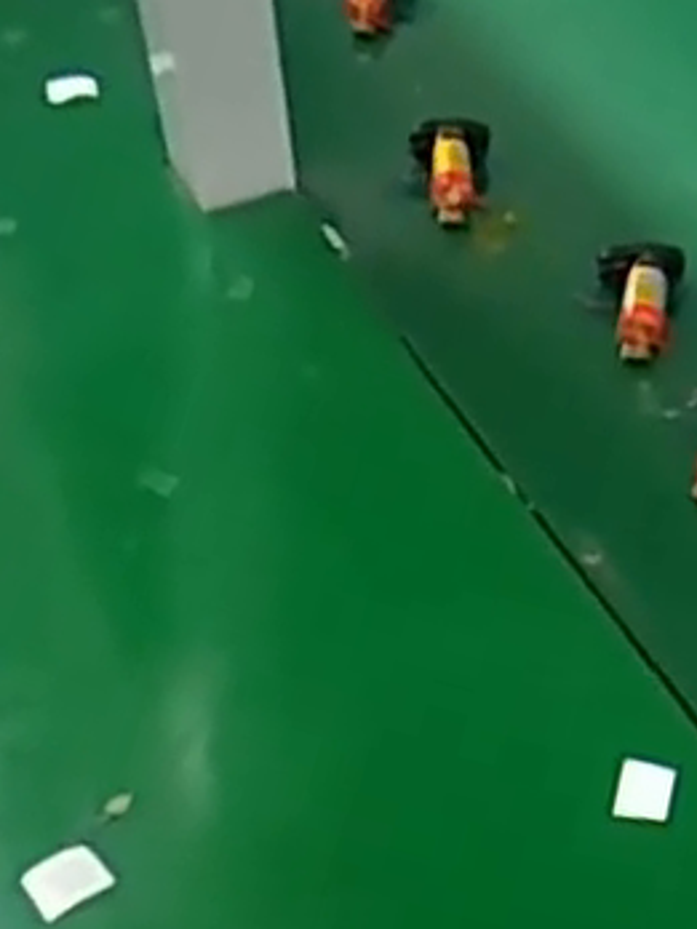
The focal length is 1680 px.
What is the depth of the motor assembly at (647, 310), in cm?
63.5
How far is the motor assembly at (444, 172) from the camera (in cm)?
69.1
